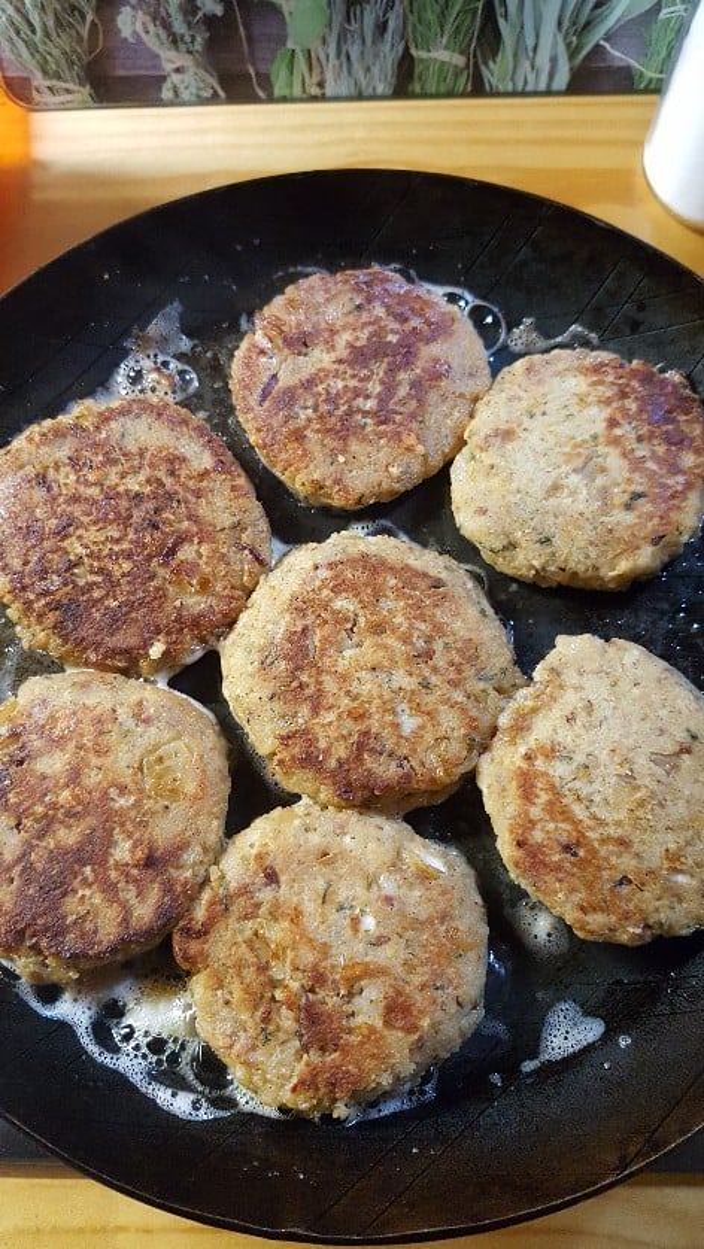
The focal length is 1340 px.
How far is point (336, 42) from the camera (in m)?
0.46
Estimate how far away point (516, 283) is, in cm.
41.6
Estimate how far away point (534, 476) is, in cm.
38.2
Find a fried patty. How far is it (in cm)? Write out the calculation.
Location: (333, 957)
Endpoints: (220, 1055), (458, 853)
Apparent size = √((458 − 220)² + (1055 − 853)²) = 312 px
Real size ≈ 8.0 cm
Distance = focal length × real size ÷ apparent size = 1340 × 8.0 ÷ 312 = 34.4 cm
